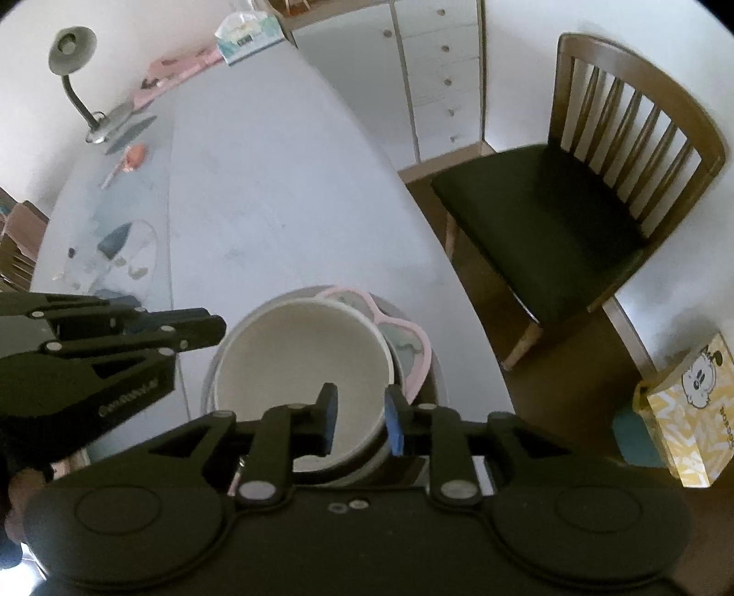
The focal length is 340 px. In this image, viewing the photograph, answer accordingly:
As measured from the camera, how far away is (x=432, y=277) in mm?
313

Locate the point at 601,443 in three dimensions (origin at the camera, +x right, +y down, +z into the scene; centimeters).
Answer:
(75.5, 40.9, 82.0)

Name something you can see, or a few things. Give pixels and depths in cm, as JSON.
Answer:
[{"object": "white bowl", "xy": [303, 362], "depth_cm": 20.0}]

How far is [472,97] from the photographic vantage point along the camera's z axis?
104.3 cm

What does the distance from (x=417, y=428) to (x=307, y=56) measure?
3.275 ft

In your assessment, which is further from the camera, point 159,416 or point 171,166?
point 171,166

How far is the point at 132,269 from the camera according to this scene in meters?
0.424

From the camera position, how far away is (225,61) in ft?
2.282

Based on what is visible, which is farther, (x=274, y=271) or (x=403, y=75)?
(x=403, y=75)

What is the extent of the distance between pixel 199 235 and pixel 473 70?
1.102m

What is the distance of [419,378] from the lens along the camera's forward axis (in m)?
0.209

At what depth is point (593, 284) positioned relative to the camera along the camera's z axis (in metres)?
0.581

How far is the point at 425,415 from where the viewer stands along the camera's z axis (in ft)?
0.318

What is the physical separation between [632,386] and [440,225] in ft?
3.033

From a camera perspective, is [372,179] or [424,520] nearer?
[424,520]

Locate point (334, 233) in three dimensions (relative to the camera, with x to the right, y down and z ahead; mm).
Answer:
(-28, -85, 358)

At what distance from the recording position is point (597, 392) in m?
0.879

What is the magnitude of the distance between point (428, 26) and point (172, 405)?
1130mm
